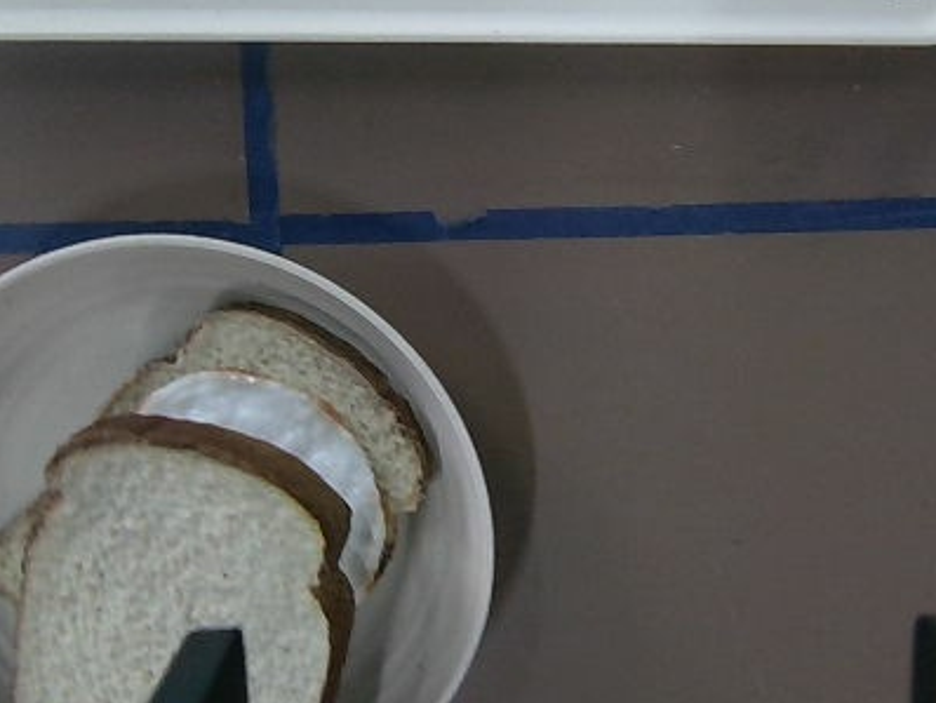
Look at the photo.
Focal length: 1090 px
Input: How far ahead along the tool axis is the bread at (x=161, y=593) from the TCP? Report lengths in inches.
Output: 6.2 inches
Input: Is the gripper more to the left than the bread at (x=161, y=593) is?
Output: No
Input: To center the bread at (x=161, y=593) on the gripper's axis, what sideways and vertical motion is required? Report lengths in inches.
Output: Left: 4.3 inches and down: 2.4 inches
